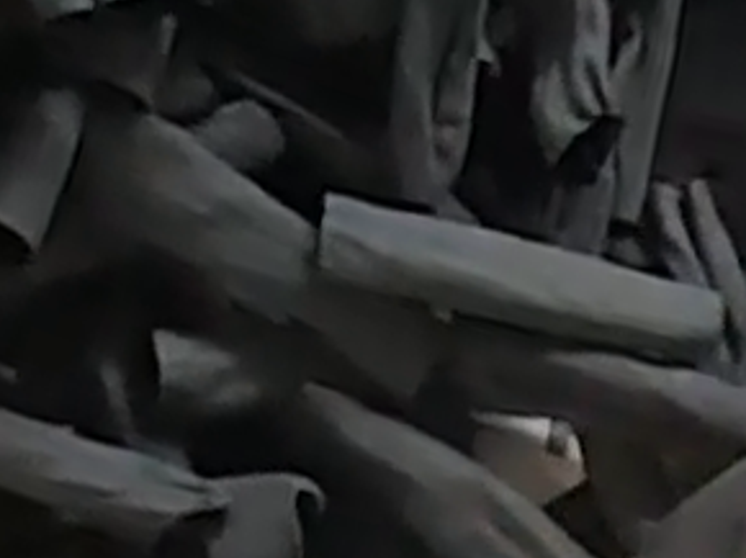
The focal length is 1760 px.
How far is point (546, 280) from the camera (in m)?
0.633
